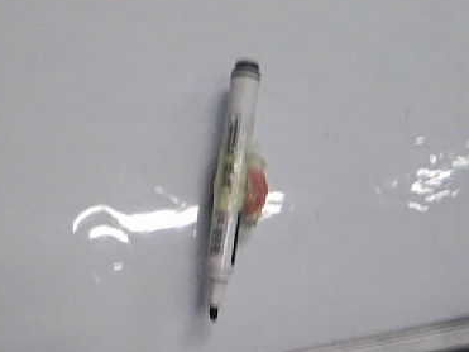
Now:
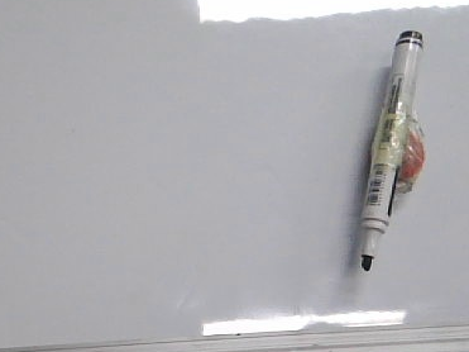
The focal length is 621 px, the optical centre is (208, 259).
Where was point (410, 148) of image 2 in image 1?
[251, 187]
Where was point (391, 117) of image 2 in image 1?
[230, 158]
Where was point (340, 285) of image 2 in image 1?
[191, 329]
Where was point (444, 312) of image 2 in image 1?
[291, 339]
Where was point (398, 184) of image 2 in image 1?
[242, 224]
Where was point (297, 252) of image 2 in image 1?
[146, 298]
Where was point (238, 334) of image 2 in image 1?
out of view
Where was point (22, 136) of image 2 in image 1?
out of view
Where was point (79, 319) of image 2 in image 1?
out of view
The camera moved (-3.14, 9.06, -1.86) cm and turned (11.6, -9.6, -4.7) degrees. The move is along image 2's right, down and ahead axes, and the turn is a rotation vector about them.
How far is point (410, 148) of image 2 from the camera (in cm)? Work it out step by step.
Match in image 1: (251, 187)
Lens distortion: small
Corrected for the turn = (251, 187) rotated by (-11.6, 9.6, 4.7) degrees = (359, 321)
Shift in y = 321 - 148 = 173 px
Pixels from centre = 321 - 259 = 62 px
Depth = (focal length * move down - pixels from centre * move ahead) / shift = (621 * 9.06 - 62 * (-1.86)) / 173 = (5626.26 - (-115.32)) / 173 = 5741.58 / 173 = 33.2 cm
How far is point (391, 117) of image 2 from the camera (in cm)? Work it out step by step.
Match in image 1: (230, 158)
Lens distortion: small
Corrected for the turn = (230, 158) rotated by (-11.6, 9.6, 4.7) degrees = (338, 290)
Shift in y = 290 - 117 = 173 px
Pixels from centre = 290 - 259 = 31 px
Depth = (focal length * move down - pixels from centre * move ahead) / shift = (621 * 9.06 - 31 * (-1.86)) / 173 = (5626.26 - (-57.66)) / 173 = 5683.92 / 173 = 32.9 cm
